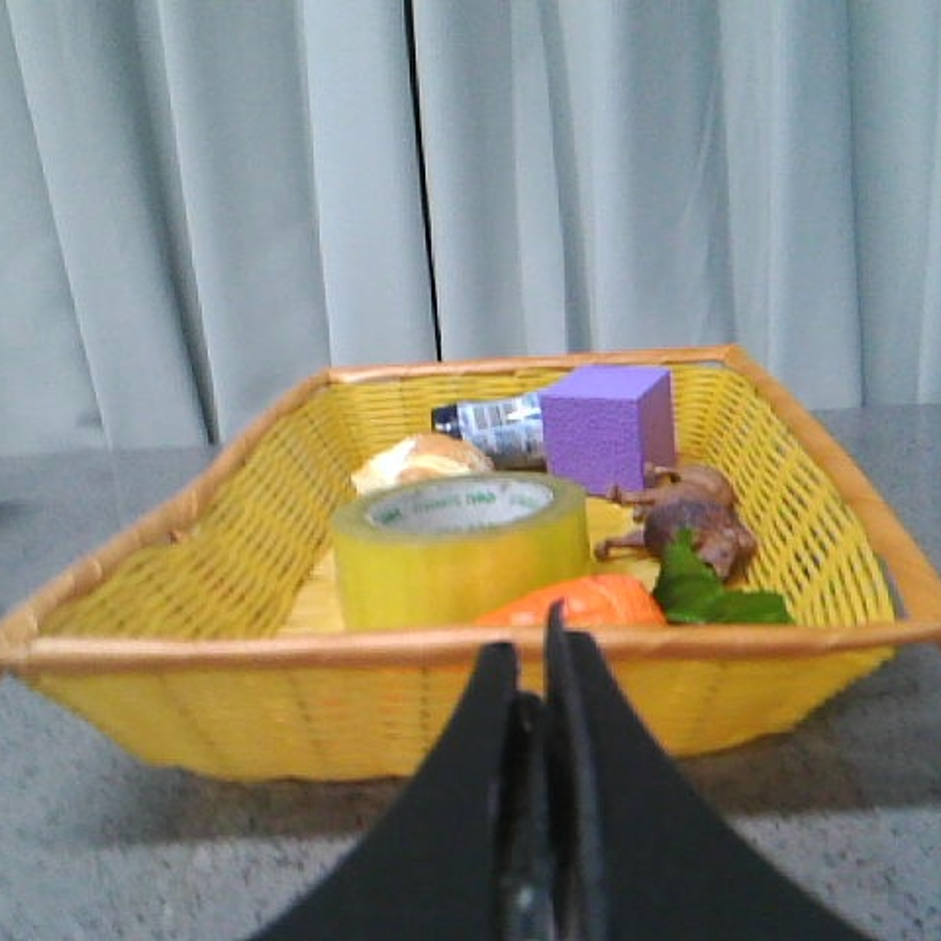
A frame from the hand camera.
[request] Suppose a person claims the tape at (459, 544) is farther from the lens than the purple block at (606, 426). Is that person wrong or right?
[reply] wrong
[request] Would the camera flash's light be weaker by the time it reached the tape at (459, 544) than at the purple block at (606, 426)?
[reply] no
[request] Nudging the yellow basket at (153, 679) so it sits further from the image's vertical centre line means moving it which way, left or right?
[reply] left
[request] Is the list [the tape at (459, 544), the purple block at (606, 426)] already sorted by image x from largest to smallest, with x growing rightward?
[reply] no
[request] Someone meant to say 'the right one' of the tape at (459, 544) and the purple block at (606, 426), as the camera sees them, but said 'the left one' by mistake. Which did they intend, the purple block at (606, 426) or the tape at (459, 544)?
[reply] the purple block
